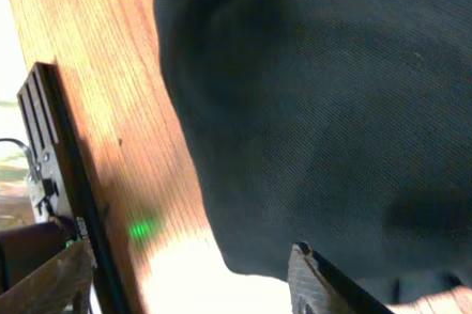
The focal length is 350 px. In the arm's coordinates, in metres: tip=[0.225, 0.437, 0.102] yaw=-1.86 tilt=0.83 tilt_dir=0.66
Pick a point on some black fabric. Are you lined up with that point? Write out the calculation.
Black fabric: at (349, 58)
Going straight down, the gripper lands at: (319, 220)
Offset right in the picture ~ 0.011 m
Offset up in the picture ~ 0.076 m
Picture right, in the arm's axes = (cos(yaw), sin(yaw)) = (cos(-1.86), sin(-1.86)) = (-0.285, -0.958)
Picture up, in the arm's axes = (-sin(yaw), cos(yaw)) = (0.958, -0.285)
Move = offset right * picture right + offset up * picture up = 0.011 * (-0.285, -0.958) + 0.076 * (0.958, -0.285) = (0.070, -0.032) m
Goal = tip + move = (0.225, 0.437) + (0.070, -0.032) = (0.295, 0.405) m
Length of the move = sqrt(0.070**2 + (-0.032)**2) = 0.077 m
Lined up (within 0.02 m)? 0.077 >= 0.02, so no
